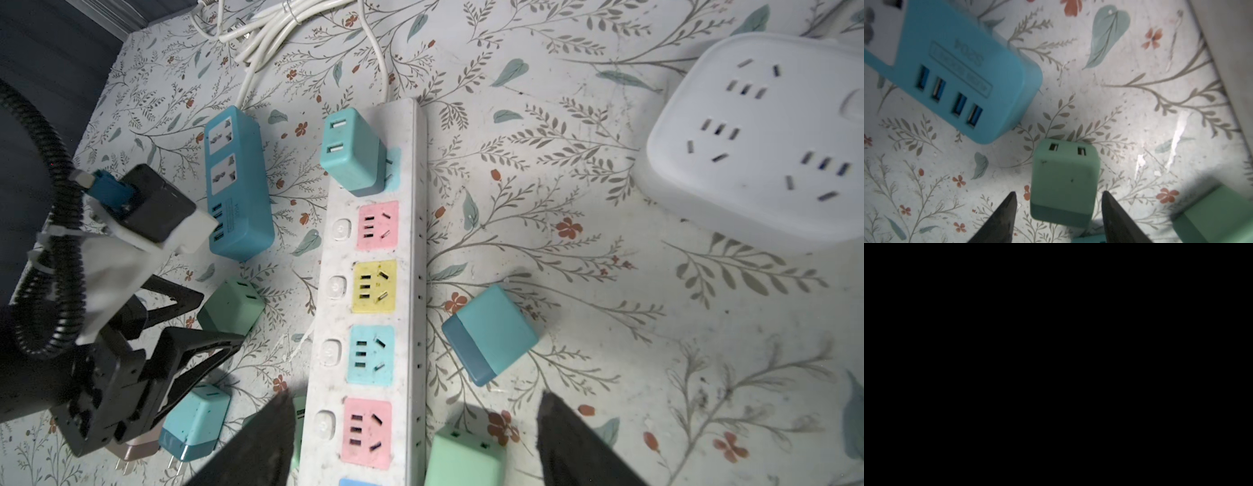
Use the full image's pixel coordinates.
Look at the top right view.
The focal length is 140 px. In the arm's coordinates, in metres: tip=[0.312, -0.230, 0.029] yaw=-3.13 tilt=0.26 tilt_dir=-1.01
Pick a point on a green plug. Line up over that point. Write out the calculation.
Green plug: at (1064, 180)
Spot straight below the gripper: (1057, 200)
Gap right in the picture ≈ 0.005 m
Gap up in the picture ≈ 0.021 m
Picture right, in the arm's axes = (cos(yaw), sin(yaw)) = (cos(-3.13), sin(-3.13)) = (-1.000, -0.012)
Picture up, in the arm's axes = (-sin(yaw), cos(yaw)) = (0.012, -1.000)
Move = gap right * picture right + gap up * picture up = 0.005 * (-1.000, -0.012) + 0.021 * (0.012, -1.000) = (-0.005, -0.021) m
Goal = tip + move = (0.312, -0.230) + (-0.005, -0.021) = (0.307, -0.251) m
Length of the move = sqrt((-0.005)^2 + (-0.021)^2) = 0.022 m
Lined up to begin with (within 0.02 m)? 0.022 >= 0.02, so no
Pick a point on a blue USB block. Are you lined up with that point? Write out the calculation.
Blue USB block: at (948, 69)
Spot straight below the gripper: (1057, 200)
Gap right in the picture ≈ -0.051 m
Gap up in the picture ≈ 0.080 m
Picture right, in the arm's axes = (cos(yaw), sin(yaw)) = (cos(-3.13), sin(-3.13)) = (-1.000, -0.012)
Picture up, in the arm's axes = (-sin(yaw), cos(yaw)) = (0.012, -1.000)
Move = gap right * picture right + gap up * picture up = -0.051 * (-1.000, -0.012) + 0.080 * (0.012, -1.000) = (0.052, -0.079) m
Goal = tip + move = (0.312, -0.230) + (0.052, -0.079) = (0.364, -0.309) m
Length of the move = sqrt(0.052^2 + (-0.079)^2) = 0.095 m
Lined up (within 0.02 m)? 0.095 >= 0.02, so no
